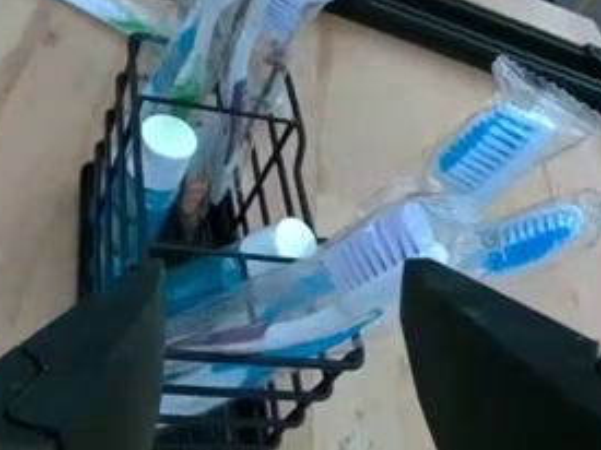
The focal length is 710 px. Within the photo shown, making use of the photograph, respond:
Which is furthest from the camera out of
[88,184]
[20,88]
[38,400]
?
[20,88]

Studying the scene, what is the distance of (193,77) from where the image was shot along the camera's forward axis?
0.880ft

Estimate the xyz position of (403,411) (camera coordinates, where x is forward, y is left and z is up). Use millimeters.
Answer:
(357, -48, -89)

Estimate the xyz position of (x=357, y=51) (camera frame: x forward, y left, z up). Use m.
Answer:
(0.553, -0.043, 0.137)

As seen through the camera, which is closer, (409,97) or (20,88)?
(20,88)

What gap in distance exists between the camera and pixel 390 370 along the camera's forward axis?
1.214 ft

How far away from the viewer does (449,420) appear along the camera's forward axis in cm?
9.4

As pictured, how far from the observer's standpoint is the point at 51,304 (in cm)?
30.9

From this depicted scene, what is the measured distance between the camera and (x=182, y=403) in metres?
0.24

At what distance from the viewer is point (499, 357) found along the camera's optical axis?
0.08 m

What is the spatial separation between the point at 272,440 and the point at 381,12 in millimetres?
397

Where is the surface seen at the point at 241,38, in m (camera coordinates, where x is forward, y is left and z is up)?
(0.244, 0.021, 0.066)

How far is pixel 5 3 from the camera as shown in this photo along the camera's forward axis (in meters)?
0.42

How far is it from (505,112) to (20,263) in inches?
9.02

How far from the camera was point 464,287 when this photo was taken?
0.10 metres

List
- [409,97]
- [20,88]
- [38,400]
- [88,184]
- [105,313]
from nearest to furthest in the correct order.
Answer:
[38,400]
[105,313]
[88,184]
[20,88]
[409,97]

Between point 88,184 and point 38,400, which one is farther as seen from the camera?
point 88,184

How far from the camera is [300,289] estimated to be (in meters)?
0.21

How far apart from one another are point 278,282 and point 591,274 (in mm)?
338

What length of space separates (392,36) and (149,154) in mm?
382

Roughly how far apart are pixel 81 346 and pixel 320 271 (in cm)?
12.7

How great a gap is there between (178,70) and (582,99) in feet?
1.54
